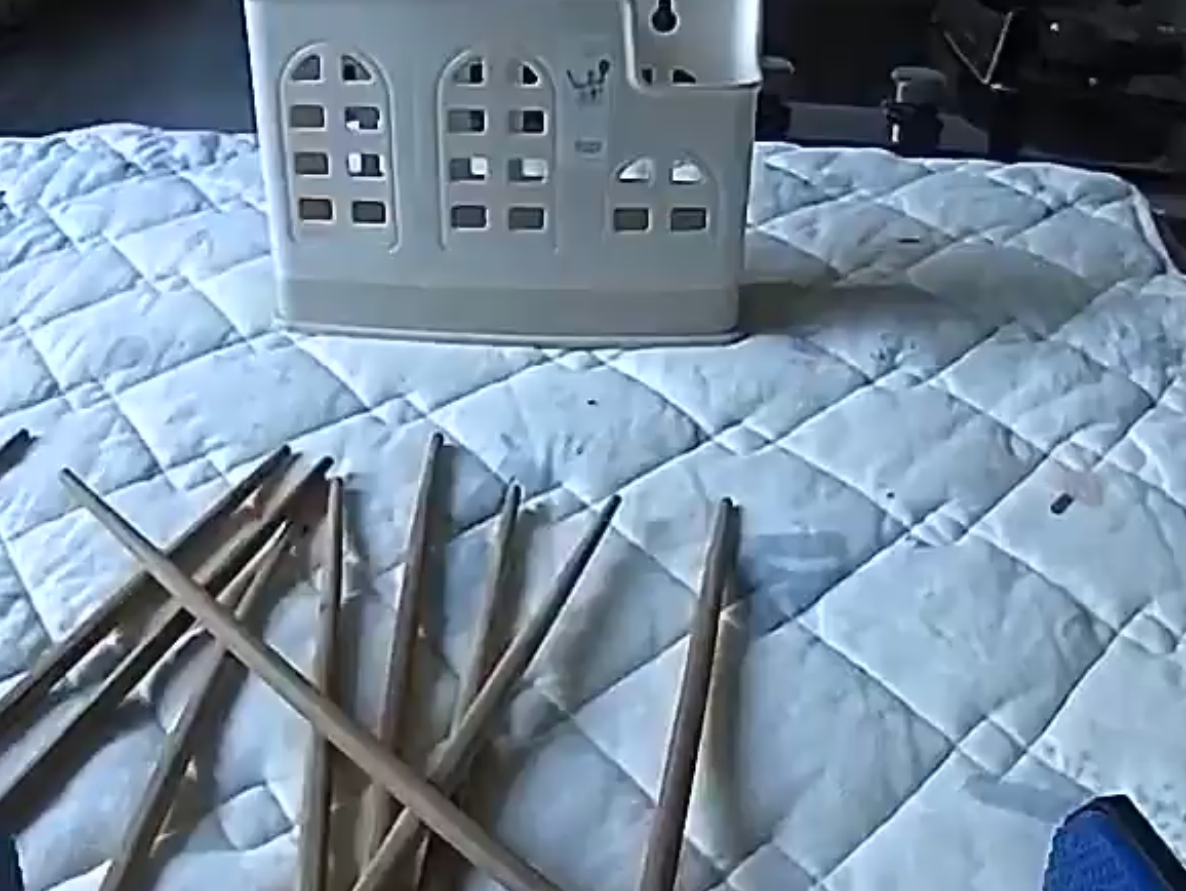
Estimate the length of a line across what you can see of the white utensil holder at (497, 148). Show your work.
Physical span ≈ 18.7 cm
Edges: (263, 148), (749, 148)
Span in pixels = 749 − 263 = 486 px
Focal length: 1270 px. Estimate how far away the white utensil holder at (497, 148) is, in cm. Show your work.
Depth = focal length × physical span / span in pixels = 1270 × 18.7 / 486 = 48.9 cm
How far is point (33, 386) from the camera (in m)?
0.479
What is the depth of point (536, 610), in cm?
35.9
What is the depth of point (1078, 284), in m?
0.544
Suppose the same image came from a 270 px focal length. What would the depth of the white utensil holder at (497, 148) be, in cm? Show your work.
Depth = focal length × physical span / span in pixels = 270 × 18.7 / 486 = 10.4 cm
